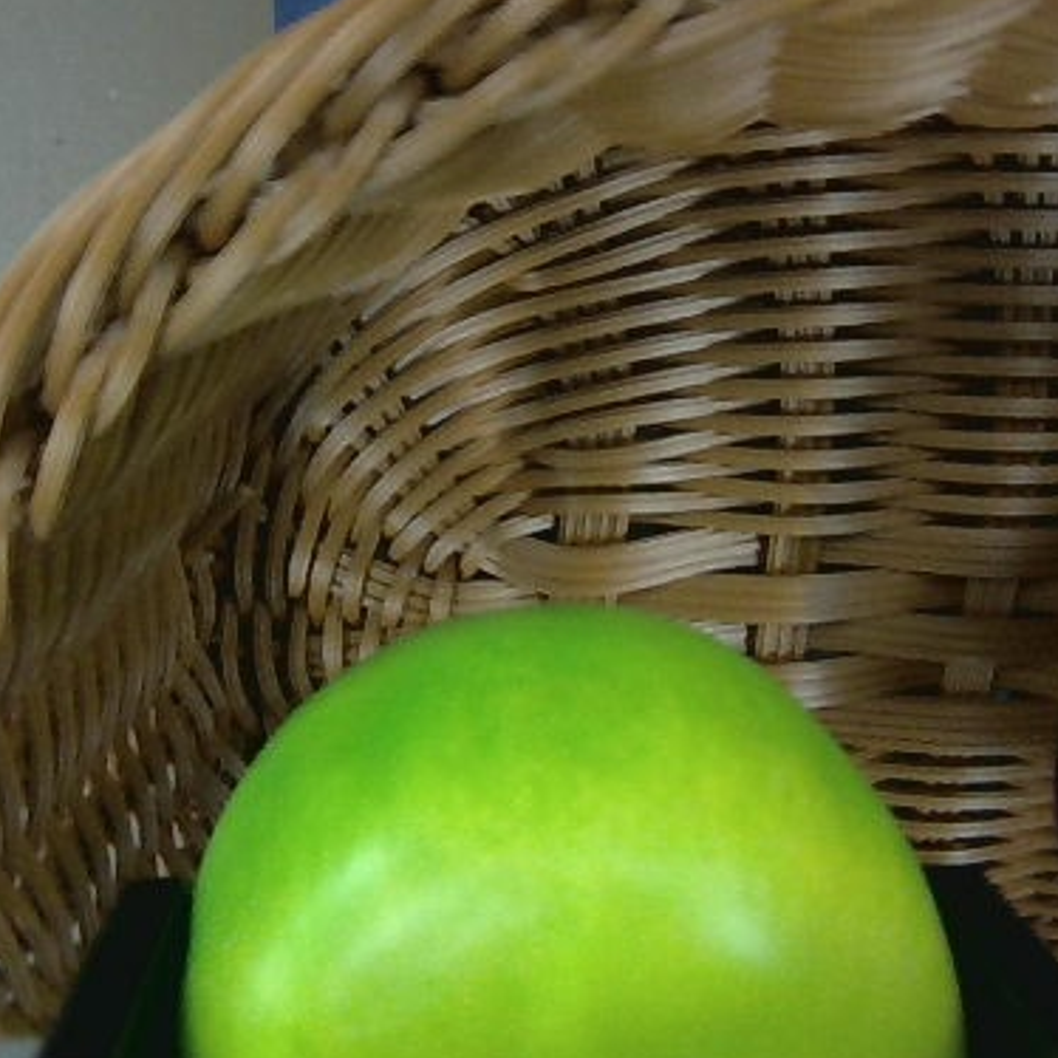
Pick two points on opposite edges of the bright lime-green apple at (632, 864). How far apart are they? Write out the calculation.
Physical size ≈ 7.0 cm
Edges: (205, 864), (917, 864)
Size in the image = 917 - 205 = 712 px
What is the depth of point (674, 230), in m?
0.18
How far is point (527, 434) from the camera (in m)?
0.20
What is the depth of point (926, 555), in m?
0.20
